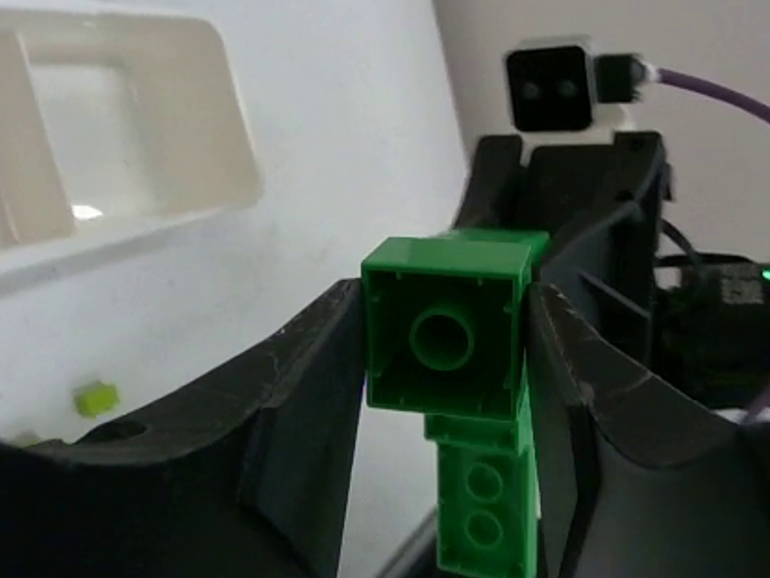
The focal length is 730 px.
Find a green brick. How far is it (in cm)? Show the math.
Location: (447, 291)
Edges: (440, 413), (456, 232)
Apparent span = sqrt((456 - 440)^2 + (413 - 232)^2) = 182 px
True span ≈ 3.9 cm
Depth = focal length * true span / apparent span = 730 * 3.9 / 182 = 15.6 cm
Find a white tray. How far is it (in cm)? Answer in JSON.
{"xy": [19, 132], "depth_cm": 29.0}
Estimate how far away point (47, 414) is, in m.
0.31
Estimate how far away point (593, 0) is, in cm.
76.1
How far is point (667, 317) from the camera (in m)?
0.34
